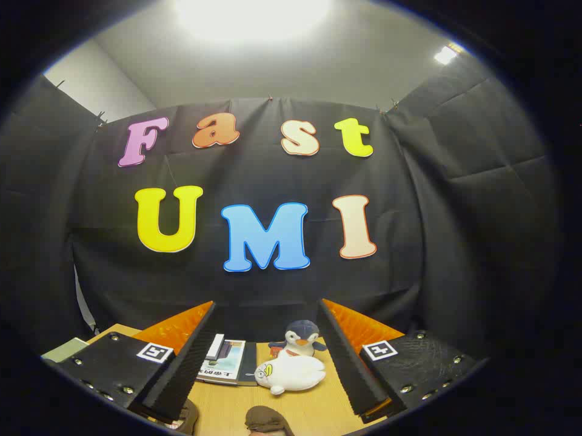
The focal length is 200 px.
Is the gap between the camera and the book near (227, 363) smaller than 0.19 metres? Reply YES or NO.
NO

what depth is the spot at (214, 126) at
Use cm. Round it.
about 91 centimetres

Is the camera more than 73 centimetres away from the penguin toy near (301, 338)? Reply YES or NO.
NO

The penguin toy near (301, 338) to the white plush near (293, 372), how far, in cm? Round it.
about 12 centimetres

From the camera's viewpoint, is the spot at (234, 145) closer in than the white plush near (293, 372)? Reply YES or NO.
NO

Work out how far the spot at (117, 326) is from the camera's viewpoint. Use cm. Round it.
about 55 centimetres

